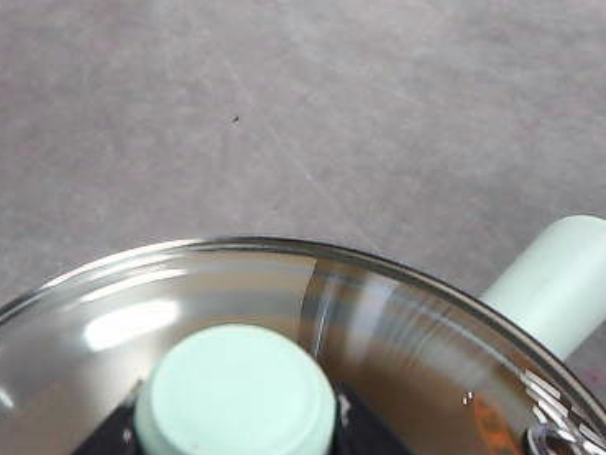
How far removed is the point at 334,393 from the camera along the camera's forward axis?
0.381ft

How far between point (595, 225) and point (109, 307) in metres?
0.15

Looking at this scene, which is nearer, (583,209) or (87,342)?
(87,342)

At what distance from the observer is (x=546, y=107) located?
50.6cm

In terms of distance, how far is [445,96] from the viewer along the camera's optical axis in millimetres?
515

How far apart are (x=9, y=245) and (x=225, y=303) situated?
25.4 centimetres

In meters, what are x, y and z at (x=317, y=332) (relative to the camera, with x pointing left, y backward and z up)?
(-0.004, -0.180, -0.025)

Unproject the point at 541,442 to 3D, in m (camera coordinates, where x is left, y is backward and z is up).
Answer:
(-0.049, -0.160, -0.045)

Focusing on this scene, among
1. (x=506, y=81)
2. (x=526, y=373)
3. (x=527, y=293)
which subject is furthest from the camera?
(x=506, y=81)

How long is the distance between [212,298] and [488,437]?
70 mm

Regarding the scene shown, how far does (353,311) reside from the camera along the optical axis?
18.2 cm

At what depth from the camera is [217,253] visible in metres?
0.19

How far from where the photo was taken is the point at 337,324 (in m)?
0.18

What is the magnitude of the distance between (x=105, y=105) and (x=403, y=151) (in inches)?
7.81

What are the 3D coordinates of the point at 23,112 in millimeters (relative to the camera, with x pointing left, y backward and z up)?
(185, -483, 77)

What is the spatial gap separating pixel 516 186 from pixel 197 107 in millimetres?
207

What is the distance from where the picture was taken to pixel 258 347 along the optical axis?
0.11m

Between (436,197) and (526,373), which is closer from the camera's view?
(526,373)

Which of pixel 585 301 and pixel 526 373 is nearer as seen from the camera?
pixel 526 373

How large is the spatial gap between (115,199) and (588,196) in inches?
10.65

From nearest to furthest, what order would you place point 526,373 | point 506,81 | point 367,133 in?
point 526,373
point 367,133
point 506,81

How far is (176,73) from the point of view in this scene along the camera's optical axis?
1.724 ft

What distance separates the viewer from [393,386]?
0.571 feet
